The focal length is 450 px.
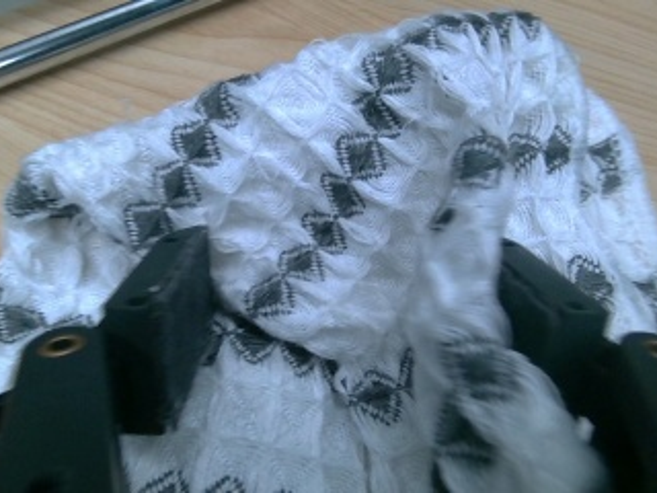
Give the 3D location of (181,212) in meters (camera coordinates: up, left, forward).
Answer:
(0.007, 0.032, 0.094)

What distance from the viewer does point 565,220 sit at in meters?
0.106

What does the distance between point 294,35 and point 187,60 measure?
0.039 meters

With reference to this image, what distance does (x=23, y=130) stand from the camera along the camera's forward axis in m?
0.126

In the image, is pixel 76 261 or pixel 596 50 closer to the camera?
pixel 76 261

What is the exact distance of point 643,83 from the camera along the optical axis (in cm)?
16.5

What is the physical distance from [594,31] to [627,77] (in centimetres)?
2.4

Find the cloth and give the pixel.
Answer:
(376, 132)

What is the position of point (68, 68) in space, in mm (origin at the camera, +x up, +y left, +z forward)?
(58, 85, 140)

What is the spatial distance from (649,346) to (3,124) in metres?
0.164

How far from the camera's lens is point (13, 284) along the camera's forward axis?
0.286 ft

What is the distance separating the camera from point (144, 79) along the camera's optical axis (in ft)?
0.462

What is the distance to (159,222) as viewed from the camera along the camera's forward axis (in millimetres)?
94

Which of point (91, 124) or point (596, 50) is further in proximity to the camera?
point (596, 50)

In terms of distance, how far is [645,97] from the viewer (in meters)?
0.162

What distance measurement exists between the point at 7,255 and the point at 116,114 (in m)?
0.061

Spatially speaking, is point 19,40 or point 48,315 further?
point 19,40

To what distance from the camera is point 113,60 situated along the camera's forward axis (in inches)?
5.64
